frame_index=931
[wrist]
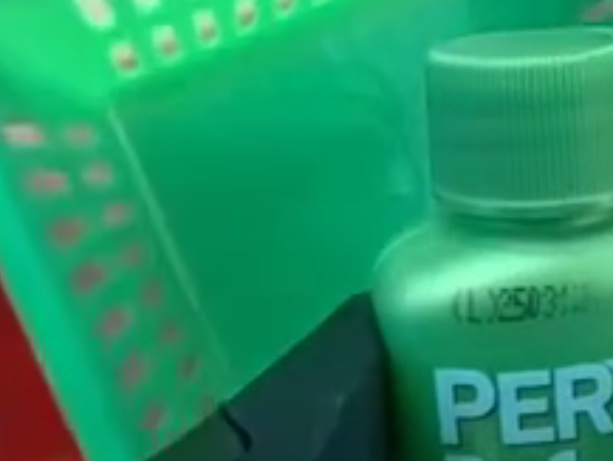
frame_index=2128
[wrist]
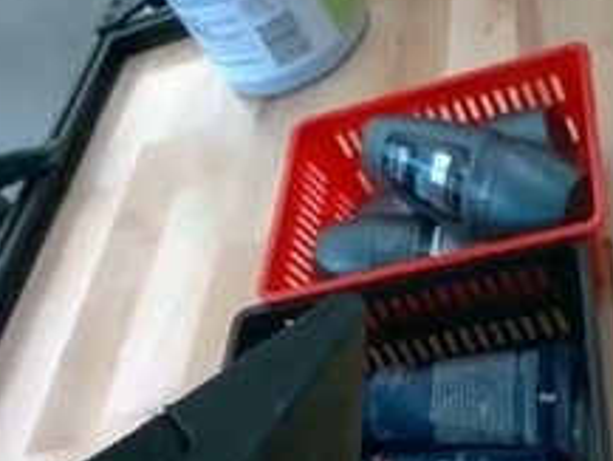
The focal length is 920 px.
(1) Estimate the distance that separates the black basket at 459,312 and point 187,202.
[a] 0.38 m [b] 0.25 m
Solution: b
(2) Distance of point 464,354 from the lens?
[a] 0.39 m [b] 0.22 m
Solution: a
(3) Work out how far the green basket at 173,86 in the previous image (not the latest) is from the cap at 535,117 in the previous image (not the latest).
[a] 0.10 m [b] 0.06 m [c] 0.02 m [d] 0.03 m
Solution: a
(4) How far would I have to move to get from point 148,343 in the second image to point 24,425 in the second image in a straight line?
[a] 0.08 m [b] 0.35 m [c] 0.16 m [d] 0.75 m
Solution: a
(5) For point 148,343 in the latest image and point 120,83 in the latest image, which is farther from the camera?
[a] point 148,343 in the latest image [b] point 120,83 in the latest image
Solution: b
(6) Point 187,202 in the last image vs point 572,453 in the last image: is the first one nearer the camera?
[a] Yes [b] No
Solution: b
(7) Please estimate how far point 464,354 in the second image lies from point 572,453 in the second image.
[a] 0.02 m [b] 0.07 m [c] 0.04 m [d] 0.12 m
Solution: b
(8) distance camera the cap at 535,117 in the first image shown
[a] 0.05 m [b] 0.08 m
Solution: b
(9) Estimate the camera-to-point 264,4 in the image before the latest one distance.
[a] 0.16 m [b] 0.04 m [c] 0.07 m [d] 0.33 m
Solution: a
